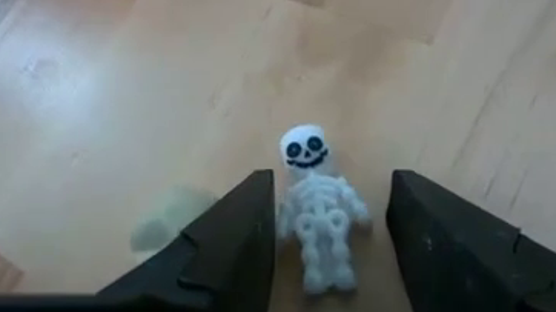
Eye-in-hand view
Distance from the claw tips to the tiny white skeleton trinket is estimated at 1.3 cm.
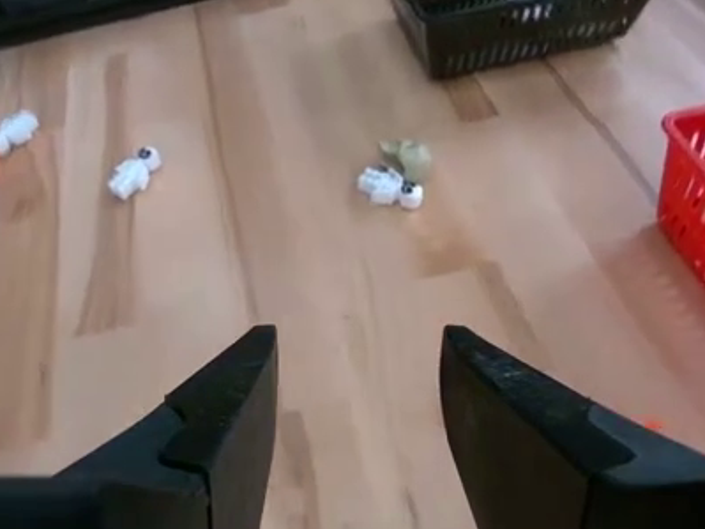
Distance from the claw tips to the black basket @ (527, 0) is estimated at 29.0 cm.
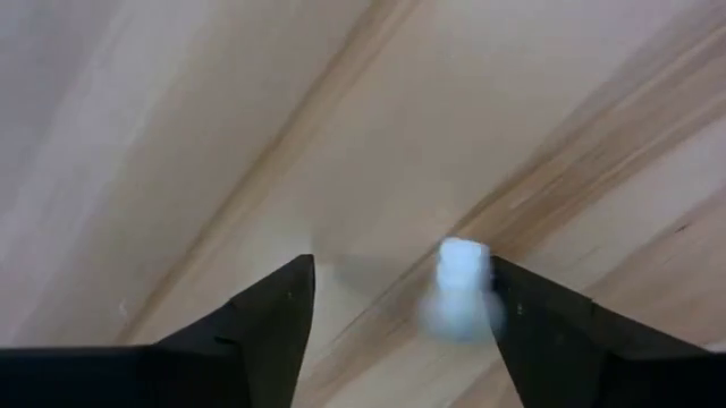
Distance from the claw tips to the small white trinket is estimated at 2.1 cm.
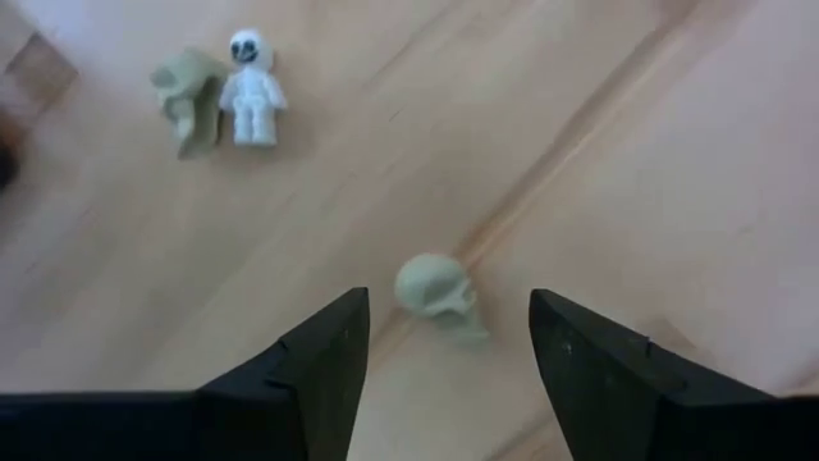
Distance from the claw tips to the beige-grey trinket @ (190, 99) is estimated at 10.0 cm.
